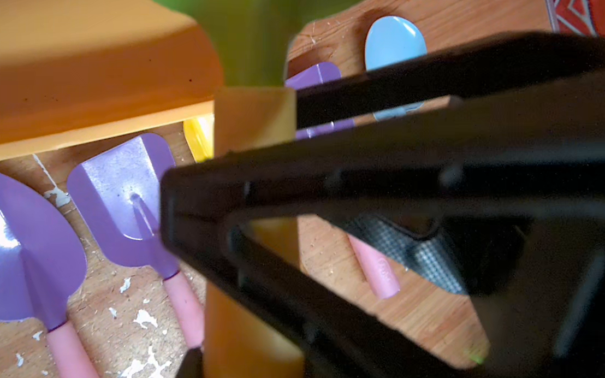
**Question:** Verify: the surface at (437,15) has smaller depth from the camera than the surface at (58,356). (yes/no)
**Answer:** no

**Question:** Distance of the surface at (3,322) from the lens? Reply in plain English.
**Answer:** Estimated at 22.7 cm.

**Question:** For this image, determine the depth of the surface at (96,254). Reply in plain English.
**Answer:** Its depth is about 25.4 cm.

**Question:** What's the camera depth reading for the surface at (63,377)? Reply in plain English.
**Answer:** Somewhere near 23.9 cm.

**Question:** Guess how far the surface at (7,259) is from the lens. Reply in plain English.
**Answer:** 22.0 cm or so.

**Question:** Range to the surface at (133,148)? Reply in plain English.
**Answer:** Maybe 24.2 cm.

